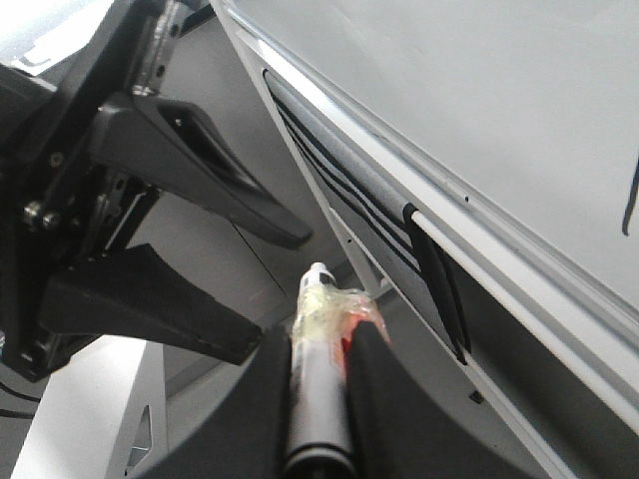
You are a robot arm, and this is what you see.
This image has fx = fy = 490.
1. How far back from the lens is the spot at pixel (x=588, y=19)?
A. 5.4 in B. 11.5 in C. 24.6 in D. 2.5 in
A. 5.4 in
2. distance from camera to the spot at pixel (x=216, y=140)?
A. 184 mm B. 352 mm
A. 184 mm
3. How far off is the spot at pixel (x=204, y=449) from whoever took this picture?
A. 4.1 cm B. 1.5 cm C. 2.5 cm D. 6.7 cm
D. 6.7 cm
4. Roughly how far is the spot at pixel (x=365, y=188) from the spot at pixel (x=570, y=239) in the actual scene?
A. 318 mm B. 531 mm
A. 318 mm
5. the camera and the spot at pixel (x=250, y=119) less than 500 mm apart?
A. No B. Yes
A. No
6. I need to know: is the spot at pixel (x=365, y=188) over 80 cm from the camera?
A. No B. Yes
A. No
